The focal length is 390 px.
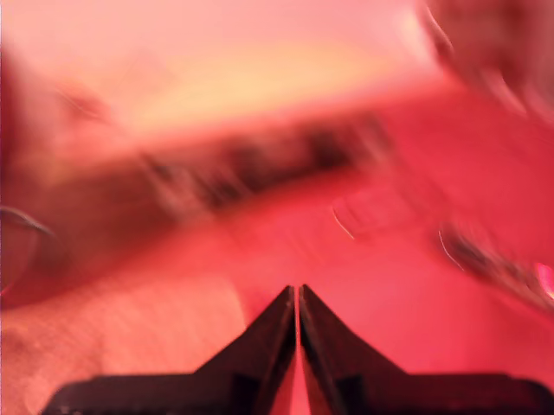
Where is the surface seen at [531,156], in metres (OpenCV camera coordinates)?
(0.357, -0.086, 0.574)

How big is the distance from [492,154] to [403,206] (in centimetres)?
20.3

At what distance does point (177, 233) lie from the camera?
1.458 ft

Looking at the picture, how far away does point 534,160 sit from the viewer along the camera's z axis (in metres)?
0.564

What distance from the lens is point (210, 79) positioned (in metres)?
0.447

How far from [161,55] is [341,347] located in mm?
512

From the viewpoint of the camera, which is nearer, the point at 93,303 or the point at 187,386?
the point at 187,386

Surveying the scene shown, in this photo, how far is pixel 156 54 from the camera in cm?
51.4

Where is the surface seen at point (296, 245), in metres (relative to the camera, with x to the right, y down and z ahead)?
(0.010, 0.034, 0.428)

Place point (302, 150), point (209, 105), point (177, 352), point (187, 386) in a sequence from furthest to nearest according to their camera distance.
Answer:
point (302, 150)
point (209, 105)
point (177, 352)
point (187, 386)

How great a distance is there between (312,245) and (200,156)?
0.537ft

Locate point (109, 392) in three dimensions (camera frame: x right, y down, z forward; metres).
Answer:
(-0.025, 0.025, 0.056)

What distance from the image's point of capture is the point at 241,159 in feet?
1.574

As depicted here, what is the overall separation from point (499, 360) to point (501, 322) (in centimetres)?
4.0

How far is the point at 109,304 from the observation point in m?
0.312

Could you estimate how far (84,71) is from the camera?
46.0 cm

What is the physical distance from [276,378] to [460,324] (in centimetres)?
30.5

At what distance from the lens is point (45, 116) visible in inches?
14.61

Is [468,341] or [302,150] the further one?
[302,150]

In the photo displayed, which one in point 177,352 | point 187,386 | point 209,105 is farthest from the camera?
point 209,105

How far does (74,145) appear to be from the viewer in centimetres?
33.6

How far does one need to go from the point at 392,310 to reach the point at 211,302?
16.6cm

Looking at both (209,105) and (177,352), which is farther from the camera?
(209,105)
